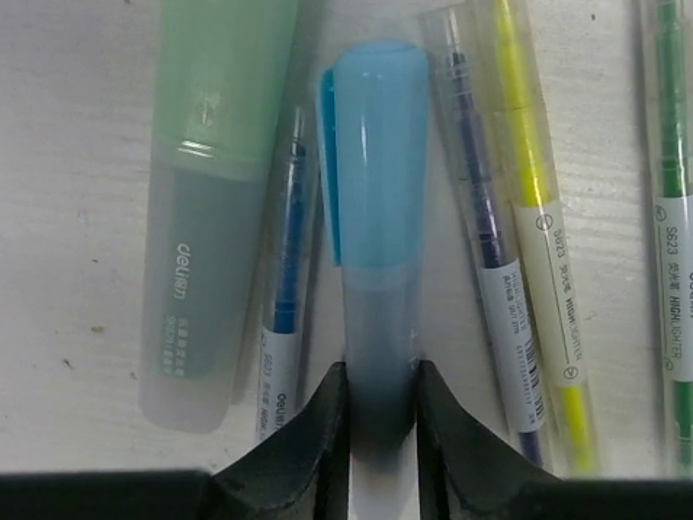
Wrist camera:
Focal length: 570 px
The distance between the lens and the surface at 84,183 is 13.6 centimeters.
By my estimate, the surface at 422,269 is 13.6 centimeters from the camera.
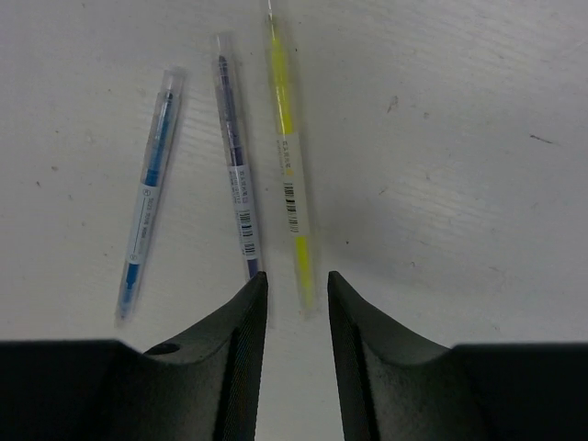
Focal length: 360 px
The distance between the lens and the surface at 265,392 is 23.4 centimeters.
By my estimate, the surface at 333,387 is 22.3 centimeters from the camera.
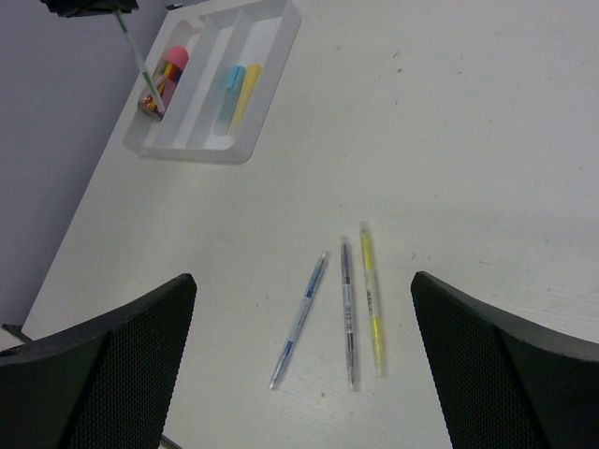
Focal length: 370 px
The distance between the lens and the surface at 80,375 is 7.4 centimeters.
By my estimate, the surface at 570,238 is 30.0 centimeters from the camera.
